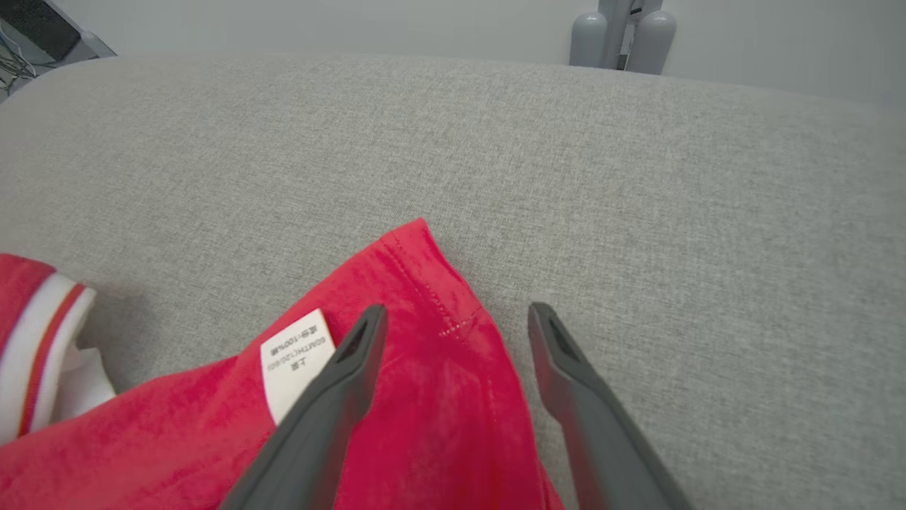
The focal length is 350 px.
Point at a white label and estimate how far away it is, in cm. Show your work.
Location: (293, 357)
Opposite edges: (265, 390), (324, 316)
Size in the image = √((324 - 265)² + (390 - 316)²) = 95 px
Real size ≈ 3.2 cm
Depth = focal length · real size / size in the image = 350 · 3.2 / 95 = 11.8 cm
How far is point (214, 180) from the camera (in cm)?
19.6
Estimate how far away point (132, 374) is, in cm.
15.2
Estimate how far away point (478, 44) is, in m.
0.46
